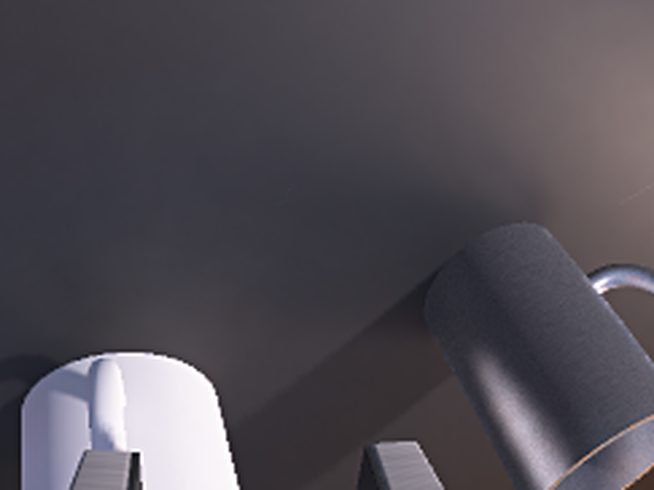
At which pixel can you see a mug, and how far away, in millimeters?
[176, 488], 197 millimeters

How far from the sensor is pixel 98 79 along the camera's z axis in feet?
0.54

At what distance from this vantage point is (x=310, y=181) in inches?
8.30

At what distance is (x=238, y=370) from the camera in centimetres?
26.0

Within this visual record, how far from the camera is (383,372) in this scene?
11.57 inches

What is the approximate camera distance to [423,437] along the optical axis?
0.35 metres

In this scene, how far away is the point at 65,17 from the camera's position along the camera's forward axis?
15.0 cm

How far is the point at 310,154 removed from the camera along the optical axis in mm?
204

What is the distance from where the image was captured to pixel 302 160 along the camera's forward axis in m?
0.20
